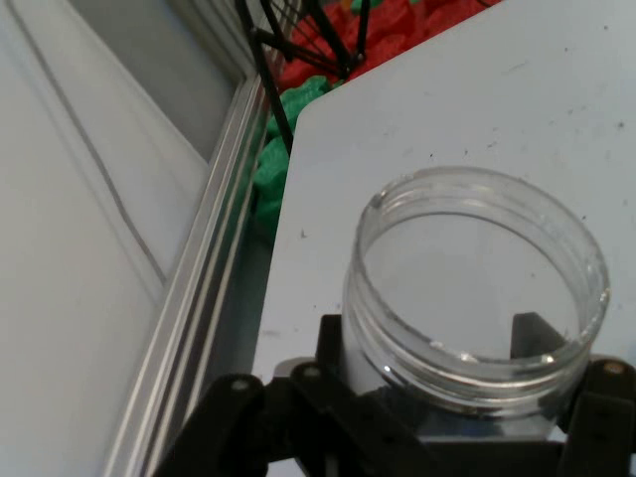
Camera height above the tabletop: 34.8 centimeters
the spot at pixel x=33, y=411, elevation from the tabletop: 7.6 centimeters
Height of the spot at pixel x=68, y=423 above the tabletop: 3.9 centimeters
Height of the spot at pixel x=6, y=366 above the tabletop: 12.0 centimeters
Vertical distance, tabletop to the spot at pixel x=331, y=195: 0.0 centimeters
